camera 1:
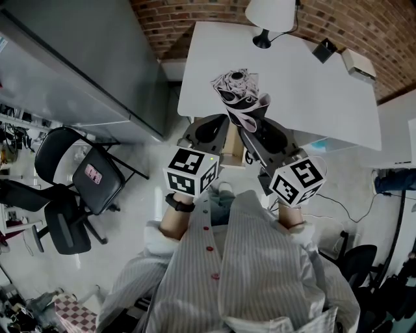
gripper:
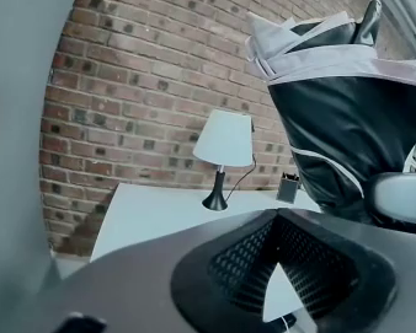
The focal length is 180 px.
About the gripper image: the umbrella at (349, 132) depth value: 7.3 cm.
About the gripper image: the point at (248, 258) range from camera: 8.9 cm.
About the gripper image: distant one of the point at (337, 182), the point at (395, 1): The point at (395, 1).
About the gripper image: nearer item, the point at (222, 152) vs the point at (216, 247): The point at (216, 247).
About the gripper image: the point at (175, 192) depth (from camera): 81.4 cm.
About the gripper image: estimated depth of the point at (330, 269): 6.6 cm.
